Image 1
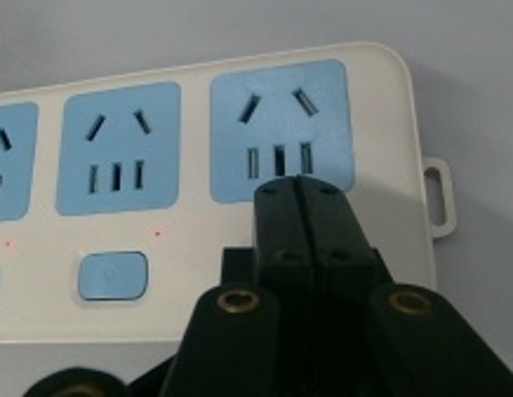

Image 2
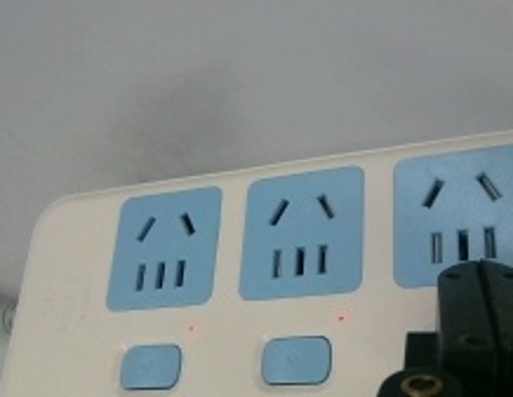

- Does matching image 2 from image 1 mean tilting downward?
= no
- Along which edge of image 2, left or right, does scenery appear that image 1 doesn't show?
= left
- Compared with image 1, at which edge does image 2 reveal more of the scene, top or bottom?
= top
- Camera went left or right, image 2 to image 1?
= right
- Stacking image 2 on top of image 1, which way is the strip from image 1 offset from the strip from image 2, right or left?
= left
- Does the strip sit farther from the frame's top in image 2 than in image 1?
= yes
